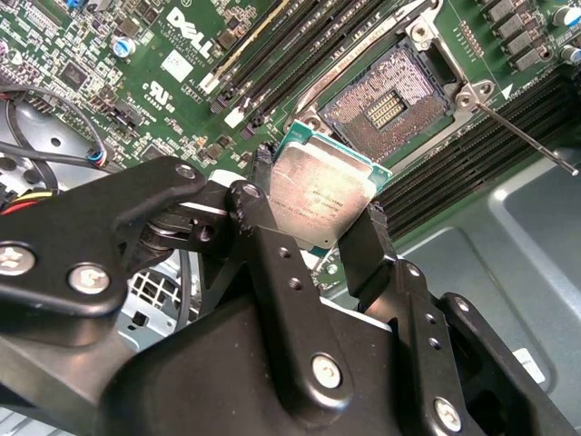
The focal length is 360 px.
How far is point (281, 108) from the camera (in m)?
0.203
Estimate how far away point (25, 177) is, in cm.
22.4
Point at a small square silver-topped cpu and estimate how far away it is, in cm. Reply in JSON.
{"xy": [322, 190], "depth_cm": 14.2}
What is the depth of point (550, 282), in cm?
17.4
